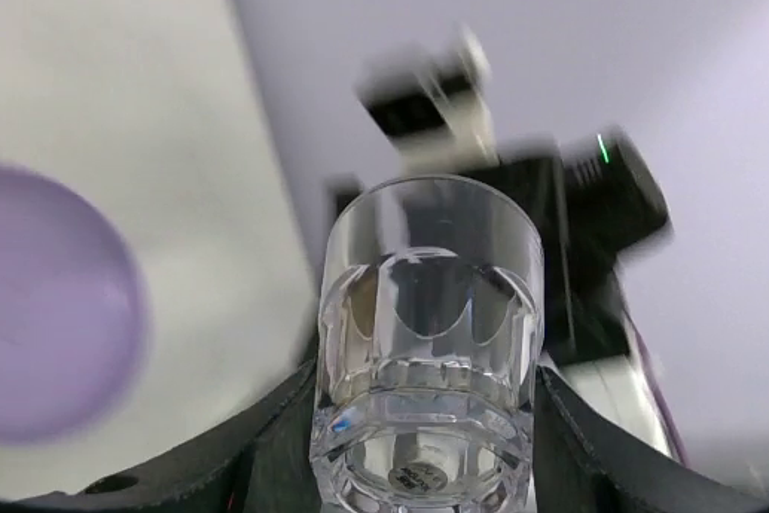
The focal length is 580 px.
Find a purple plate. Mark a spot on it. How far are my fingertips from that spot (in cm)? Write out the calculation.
Where the fingertips would meet: pixel (432, 375), depth ≈ 14.9 cm
Purple plate: pixel (42, 302), depth ≈ 44.0 cm
Ahead = object depth - fingertip depth = 44.0 - 14.9 = 29.1 cm
Right of the fingertips ≈ -31.0 cm
Down from the fingertips ≈ -2.0 cm
Total distance = sqrt(ahead^2 + right^2 + down^2) = sqrt(29.1^2 + (-31.0)^2 + (-2.0)^2) = 42.6 cm
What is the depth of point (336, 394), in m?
0.124
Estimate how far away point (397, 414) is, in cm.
11.4
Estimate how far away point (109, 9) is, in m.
0.556
